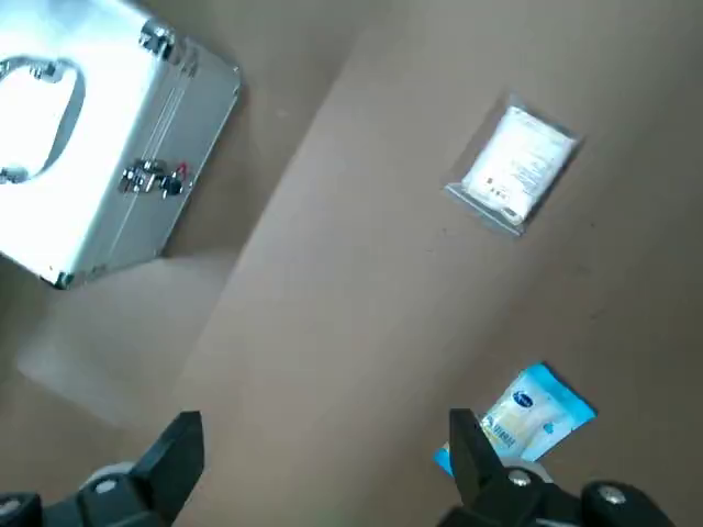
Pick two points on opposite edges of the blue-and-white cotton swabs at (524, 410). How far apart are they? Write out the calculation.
Physical size ≈ 8.9 cm
Edge pixels: (505, 391), (556, 442)
Size in pixels = √((556 − 505)² + (442 − 391)²) = 72 px
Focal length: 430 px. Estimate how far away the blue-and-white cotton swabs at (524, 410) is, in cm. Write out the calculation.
Distance from the camera = focal length × physical size ÷ size in pixels = 430 × 8.9 ÷ 72 = 53.2 cm
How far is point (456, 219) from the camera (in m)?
0.468
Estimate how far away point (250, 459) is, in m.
0.572
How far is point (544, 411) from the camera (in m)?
0.491
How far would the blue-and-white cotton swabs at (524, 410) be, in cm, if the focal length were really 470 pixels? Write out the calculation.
Distance from the camera = focal length × physical size ÷ size in pixels = 470 × 8.9 ÷ 72 = 58.1 cm
